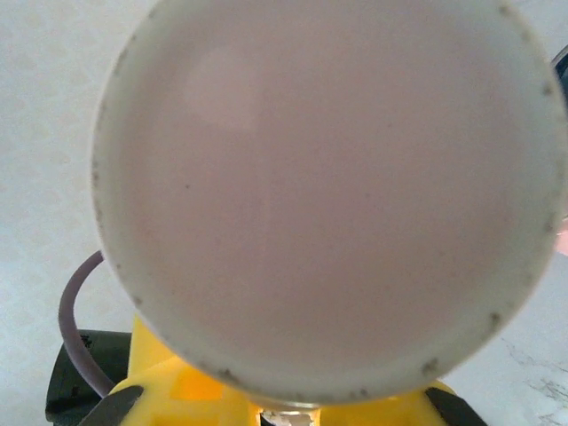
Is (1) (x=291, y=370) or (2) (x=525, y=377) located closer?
(1) (x=291, y=370)

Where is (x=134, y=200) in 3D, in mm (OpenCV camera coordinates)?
(-27, -3, 62)

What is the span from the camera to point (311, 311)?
0.182 ft

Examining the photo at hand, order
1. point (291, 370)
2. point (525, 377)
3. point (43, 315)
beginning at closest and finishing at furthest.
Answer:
point (291, 370) < point (525, 377) < point (43, 315)

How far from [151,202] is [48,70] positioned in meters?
0.628

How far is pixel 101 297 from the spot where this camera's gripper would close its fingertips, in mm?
607

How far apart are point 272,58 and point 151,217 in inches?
1.42

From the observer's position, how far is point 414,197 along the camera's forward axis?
0.058 meters

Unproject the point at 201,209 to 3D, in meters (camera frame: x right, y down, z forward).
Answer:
(-0.014, -0.001, 0.061)

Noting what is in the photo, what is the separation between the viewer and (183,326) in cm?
5.7

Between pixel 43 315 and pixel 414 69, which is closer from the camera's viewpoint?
pixel 414 69

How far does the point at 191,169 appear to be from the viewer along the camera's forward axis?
0.203 feet

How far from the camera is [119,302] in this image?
2.002ft

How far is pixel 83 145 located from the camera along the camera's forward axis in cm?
56.5

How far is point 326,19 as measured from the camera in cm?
6.1

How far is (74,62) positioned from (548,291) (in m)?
0.695

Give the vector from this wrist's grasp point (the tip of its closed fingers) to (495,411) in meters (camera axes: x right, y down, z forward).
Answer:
(0.207, 0.156, 0.246)

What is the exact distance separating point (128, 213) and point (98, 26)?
0.644 meters

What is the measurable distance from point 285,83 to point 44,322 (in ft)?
2.240

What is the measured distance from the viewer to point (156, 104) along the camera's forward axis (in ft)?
0.208

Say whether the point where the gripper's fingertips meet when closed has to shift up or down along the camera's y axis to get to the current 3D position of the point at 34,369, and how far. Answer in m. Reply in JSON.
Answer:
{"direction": "down", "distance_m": 0.223}

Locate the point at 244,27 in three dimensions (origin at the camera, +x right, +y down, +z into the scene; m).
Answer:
(-0.007, -0.034, 0.062)

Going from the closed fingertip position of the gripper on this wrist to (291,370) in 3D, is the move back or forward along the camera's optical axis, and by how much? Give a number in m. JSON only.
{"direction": "back", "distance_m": 0.039}

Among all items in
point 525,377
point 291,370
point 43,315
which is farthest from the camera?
point 43,315

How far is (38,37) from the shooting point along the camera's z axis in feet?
1.742

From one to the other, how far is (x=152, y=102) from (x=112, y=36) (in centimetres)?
62.8

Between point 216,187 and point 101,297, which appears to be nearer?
point 216,187
